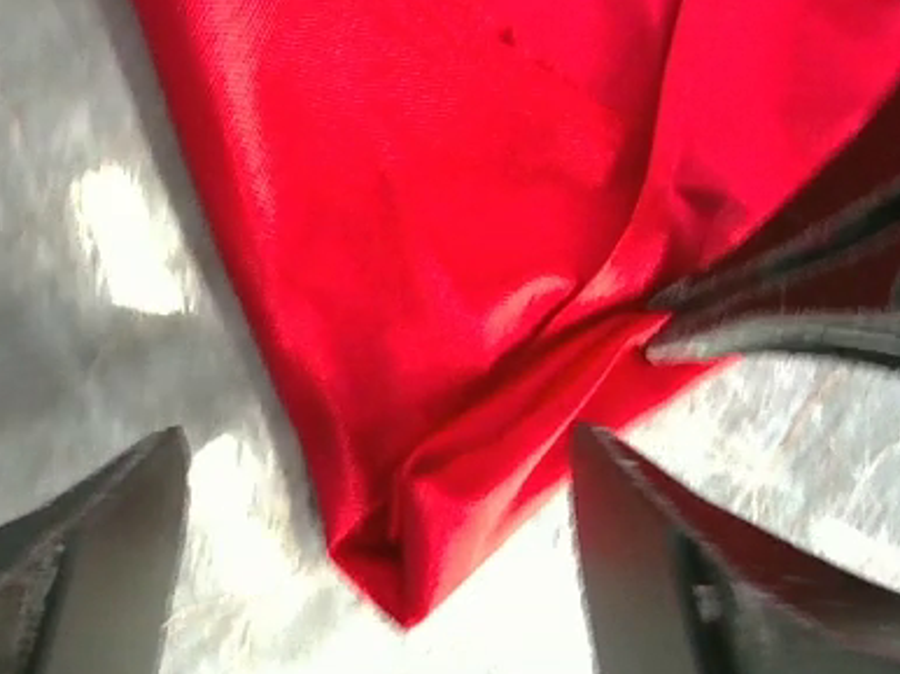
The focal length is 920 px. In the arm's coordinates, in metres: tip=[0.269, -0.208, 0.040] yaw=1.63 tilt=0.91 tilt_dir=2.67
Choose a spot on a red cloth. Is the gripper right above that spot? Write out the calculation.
Red cloth: at (509, 40)
Where the gripper would land: (294, 419)
Offset right in the image: about 0.052 m
Offset up in the image: about 0.075 m
Image right, in the arm's axes = (cos(yaw), sin(yaw)) = (cos(1.63), sin(1.63)) = (-0.059, 0.998)
Image up, in the arm's axes = (-sin(yaw), cos(yaw)) = (-0.998, -0.059)
Move = offset right * image right + offset up * image up = 0.052 * (-0.059, 0.998) + 0.075 * (-0.998, -0.059) = (-0.078, 0.047) m
Goal = tip + move = (0.269, -0.208) + (-0.078, 0.047) = (0.191, -0.161) m
Distance to move = sqrt((-0.078)^2 + 0.047^2) = 0.091 m
Lined up (within 0.02 m)? 0.091 >= 0.02, so no
